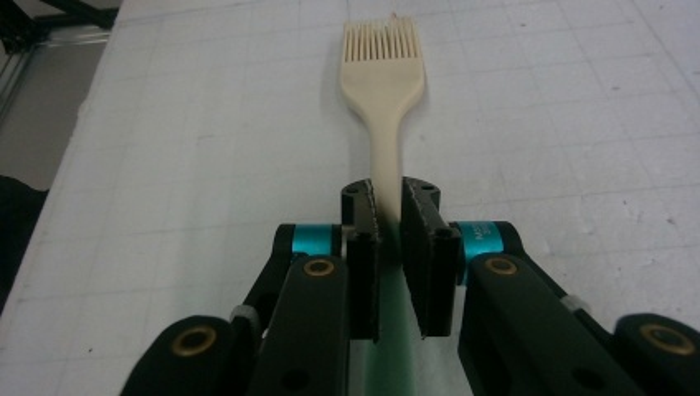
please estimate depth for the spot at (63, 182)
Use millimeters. Estimated at 139mm.
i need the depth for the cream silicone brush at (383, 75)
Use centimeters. I'd say 13.3cm.
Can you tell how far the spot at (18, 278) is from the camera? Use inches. It's 4.8in away.
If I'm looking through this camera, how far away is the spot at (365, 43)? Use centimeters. I'd estimate 14.7cm.
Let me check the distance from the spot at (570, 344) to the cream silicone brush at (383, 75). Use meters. That's roughly 0.108m.
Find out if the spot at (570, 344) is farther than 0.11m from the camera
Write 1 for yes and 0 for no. 0
